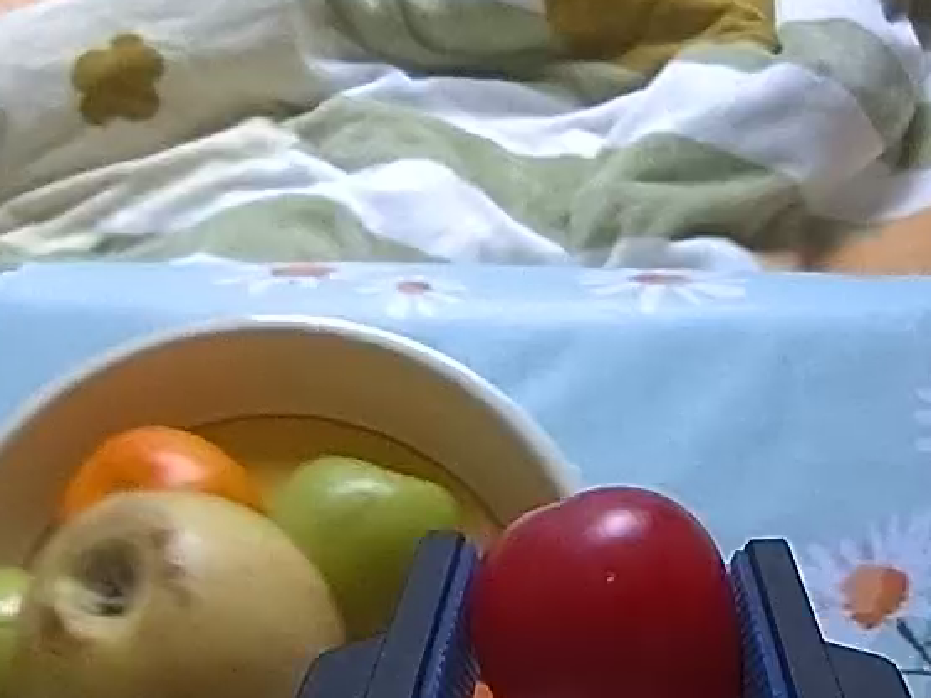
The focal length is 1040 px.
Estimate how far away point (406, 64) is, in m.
0.68
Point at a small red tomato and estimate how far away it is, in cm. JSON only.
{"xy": [599, 619], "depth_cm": 10.1}
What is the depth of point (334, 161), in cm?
61.2
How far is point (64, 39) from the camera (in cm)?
62.0
